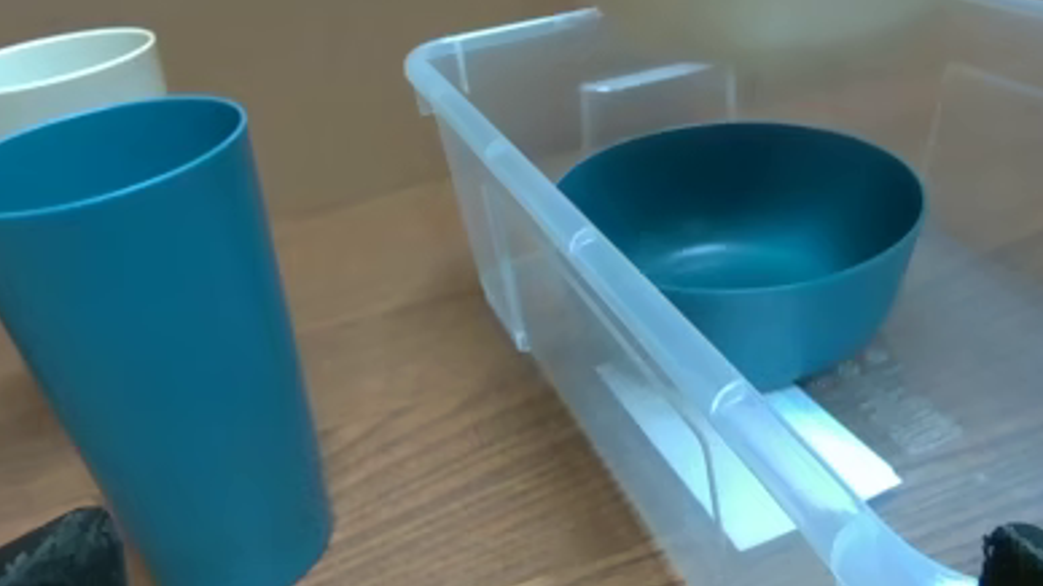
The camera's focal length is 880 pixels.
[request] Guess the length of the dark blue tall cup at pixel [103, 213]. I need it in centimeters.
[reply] About 17.8 centimeters
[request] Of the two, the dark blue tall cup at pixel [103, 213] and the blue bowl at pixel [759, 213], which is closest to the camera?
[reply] The dark blue tall cup
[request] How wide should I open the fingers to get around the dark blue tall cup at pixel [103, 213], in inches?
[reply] About 3.0 inches
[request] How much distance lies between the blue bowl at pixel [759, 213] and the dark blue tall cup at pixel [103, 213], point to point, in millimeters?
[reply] About 326 millimeters
